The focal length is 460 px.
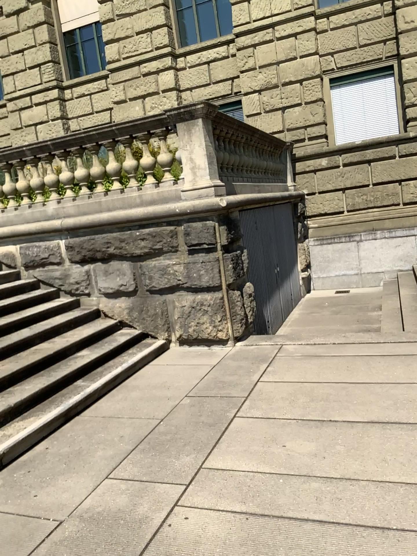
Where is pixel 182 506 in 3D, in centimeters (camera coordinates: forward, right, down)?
(261, -14, 131)

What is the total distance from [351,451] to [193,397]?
1.61 meters

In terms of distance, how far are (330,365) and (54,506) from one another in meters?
2.81

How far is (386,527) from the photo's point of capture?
7.28 feet

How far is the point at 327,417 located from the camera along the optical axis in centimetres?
345

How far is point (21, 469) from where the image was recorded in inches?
130

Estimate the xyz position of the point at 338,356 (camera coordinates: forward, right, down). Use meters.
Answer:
(4.77, 1.35, 0.87)

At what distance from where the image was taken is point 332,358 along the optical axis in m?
4.74

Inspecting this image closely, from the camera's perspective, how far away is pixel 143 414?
12.9 feet

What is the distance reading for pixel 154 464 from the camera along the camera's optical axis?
10.2 ft

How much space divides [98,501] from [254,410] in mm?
1436

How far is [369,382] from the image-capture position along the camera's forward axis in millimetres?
4008

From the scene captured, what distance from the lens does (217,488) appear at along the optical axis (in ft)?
8.93

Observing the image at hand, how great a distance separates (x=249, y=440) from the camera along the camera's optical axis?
3244mm

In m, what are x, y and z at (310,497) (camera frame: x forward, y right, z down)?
(2.53, 0.56, 1.23)
